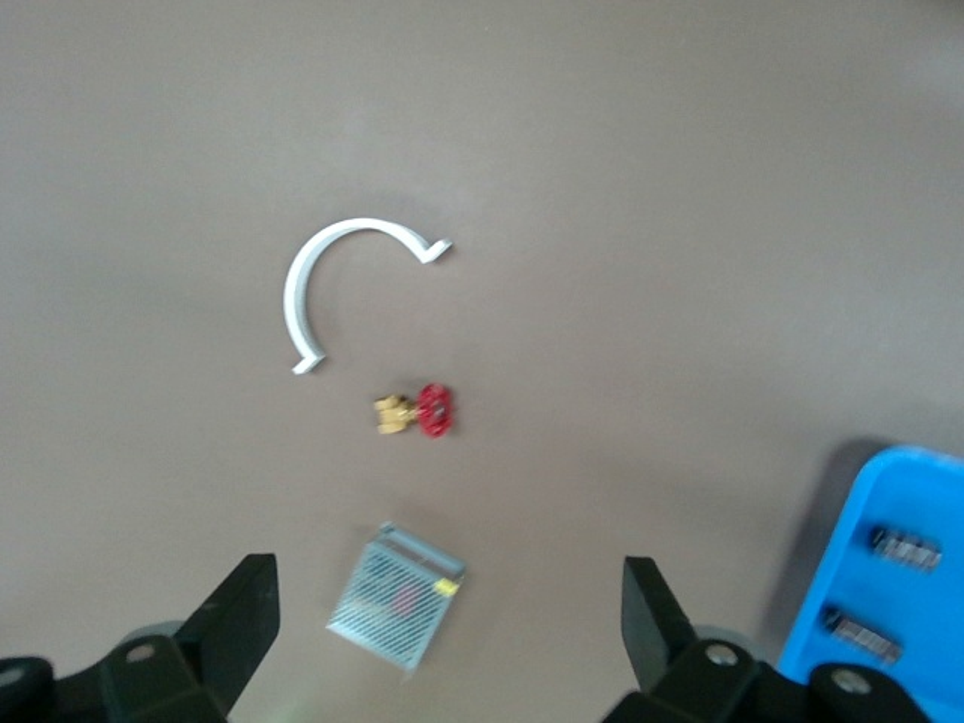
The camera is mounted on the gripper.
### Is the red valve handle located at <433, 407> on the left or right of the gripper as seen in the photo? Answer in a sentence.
The side of the gripper that the red valve handle located at <433, 407> is on is the left.

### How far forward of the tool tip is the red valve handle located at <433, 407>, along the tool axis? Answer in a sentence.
Measured along the approach axis, the fingertips are short of the red valve handle located at <433, 407> by 38.9 cm.

